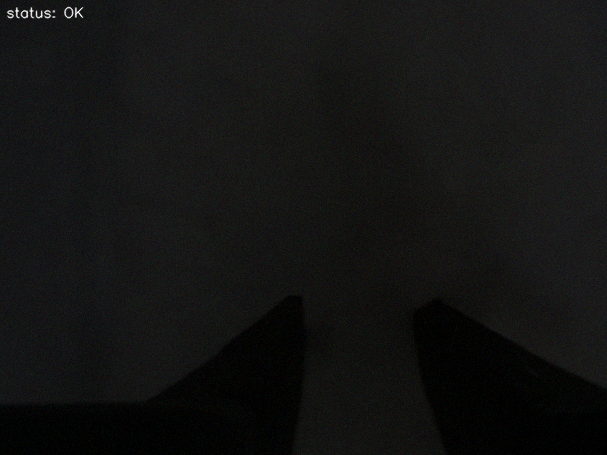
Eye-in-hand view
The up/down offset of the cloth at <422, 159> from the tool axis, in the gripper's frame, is 3.5 centimetres up.
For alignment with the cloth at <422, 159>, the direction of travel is right.
